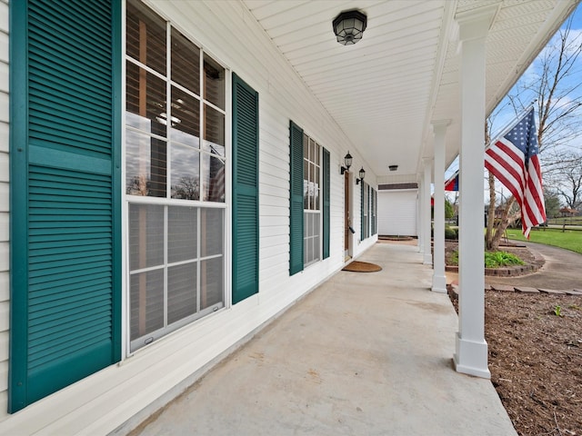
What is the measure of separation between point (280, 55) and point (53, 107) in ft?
8.24

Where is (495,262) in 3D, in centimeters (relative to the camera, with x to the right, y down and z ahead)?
(497, 107, 652)

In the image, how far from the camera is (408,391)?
188 cm

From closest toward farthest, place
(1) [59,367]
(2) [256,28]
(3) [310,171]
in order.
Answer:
1. (1) [59,367]
2. (2) [256,28]
3. (3) [310,171]

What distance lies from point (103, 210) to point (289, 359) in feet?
5.93

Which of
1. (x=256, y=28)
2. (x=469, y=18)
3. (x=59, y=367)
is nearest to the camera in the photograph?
(x=59, y=367)

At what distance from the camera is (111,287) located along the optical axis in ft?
4.66

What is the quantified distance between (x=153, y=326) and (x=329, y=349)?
152 cm

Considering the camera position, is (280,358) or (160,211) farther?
(280,358)

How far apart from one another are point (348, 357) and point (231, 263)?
4.27 feet

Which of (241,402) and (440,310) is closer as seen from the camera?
(241,402)

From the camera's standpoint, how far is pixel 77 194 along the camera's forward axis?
1.29 metres

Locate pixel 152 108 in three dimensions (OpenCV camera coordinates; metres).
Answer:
(-0.88, -0.69, 1.69)

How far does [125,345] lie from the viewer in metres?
1.50

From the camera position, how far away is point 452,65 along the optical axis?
2.95 meters

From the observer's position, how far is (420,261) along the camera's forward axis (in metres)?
7.17

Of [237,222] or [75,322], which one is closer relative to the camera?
[75,322]

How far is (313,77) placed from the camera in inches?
142

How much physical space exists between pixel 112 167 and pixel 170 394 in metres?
1.50

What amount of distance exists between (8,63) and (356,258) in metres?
7.33

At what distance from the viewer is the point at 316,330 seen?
286cm

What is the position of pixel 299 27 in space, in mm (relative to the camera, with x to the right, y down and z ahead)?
(85, -1872, 2629)

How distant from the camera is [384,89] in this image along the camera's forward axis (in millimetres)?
3912
